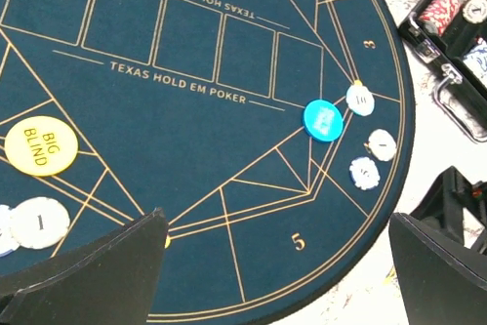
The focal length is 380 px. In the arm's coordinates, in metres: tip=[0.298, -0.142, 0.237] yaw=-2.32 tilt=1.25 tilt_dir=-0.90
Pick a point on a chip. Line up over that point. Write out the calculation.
Chip: pixel (40, 220)
Spot straight below the gripper: (185, 271)
Offset right in the picture ≈ -0.116 m
Offset up in the picture ≈ 0.033 m
Picture right, in the arm's axes = (cos(yaw), sin(yaw)) = (cos(-2.32), sin(-2.32)) = (-0.681, -0.732)
Picture up, in the arm's axes = (-sin(yaw), cos(yaw)) = (0.732, -0.681)
Move = offset right × picture right + offset up × picture up = -0.116 × (-0.681, -0.732) + 0.033 × (0.732, -0.681) = (0.103, 0.062) m
Target = tip + move = (0.298, -0.142) + (0.103, 0.062) = (0.401, -0.080) m
Distance to move = √(0.103² + 0.062²) = 0.120 m
Lined up already (within 0.02 m)? 0.120 ≥ 0.02, so no
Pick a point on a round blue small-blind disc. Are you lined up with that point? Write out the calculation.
Round blue small-blind disc: pixel (322, 117)
Spot straight below the gripper: (185, 271)
Offset right in the picture ≈ 0.136 m
Offset up in the picture ≈ 0.173 m
Picture right, in the arm's axes = (cos(yaw), sin(yaw)) = (cos(-2.32), sin(-2.32)) = (-0.681, -0.732)
Picture up, in the arm's axes = (-sin(yaw), cos(yaw)) = (0.732, -0.681)
Move = offset right × picture right + offset up × picture up = 0.136 × (-0.681, -0.732) + 0.173 × (0.732, -0.681) = (0.034, -0.217) m
Target = tip + move = (0.298, -0.142) + (0.034, -0.217) = (0.332, -0.359) m
Distance to move = √(0.034² + (-0.217)²) = 0.220 m
Lined up (within 0.02 m)? 0.220 ≥ 0.02, so no
